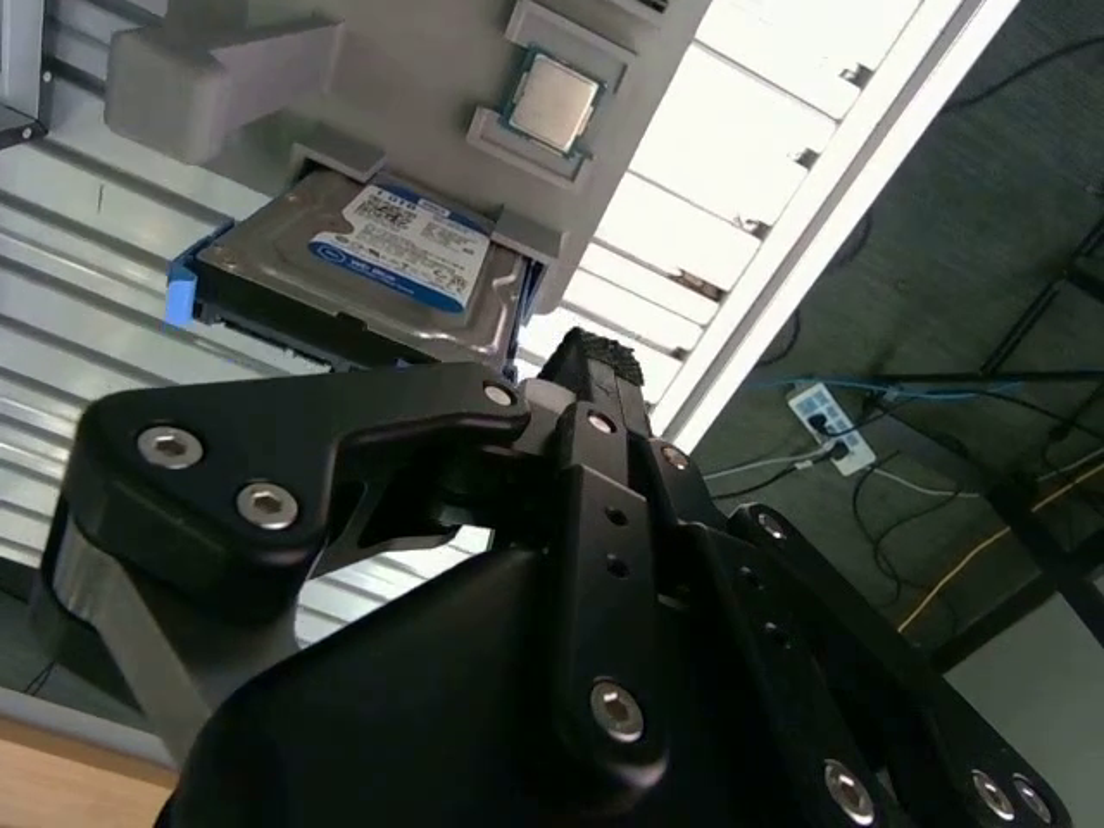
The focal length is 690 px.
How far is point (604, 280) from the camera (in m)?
0.37
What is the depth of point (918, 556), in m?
1.55
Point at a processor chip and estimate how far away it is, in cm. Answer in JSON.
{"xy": [554, 99], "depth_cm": 30.1}
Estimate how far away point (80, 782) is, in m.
0.98
